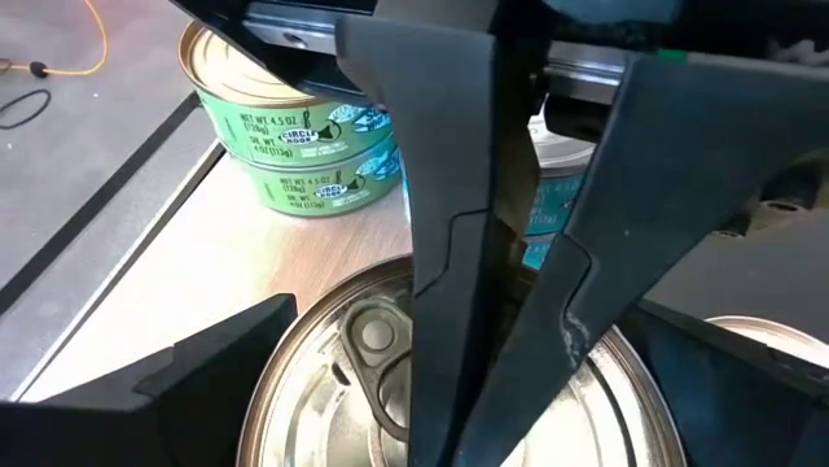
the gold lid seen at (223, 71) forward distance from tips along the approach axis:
6 centimetres
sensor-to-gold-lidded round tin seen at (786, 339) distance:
15 centimetres
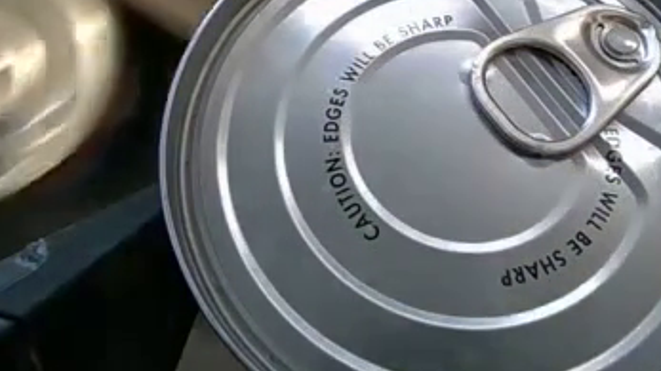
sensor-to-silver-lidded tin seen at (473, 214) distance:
9 centimetres
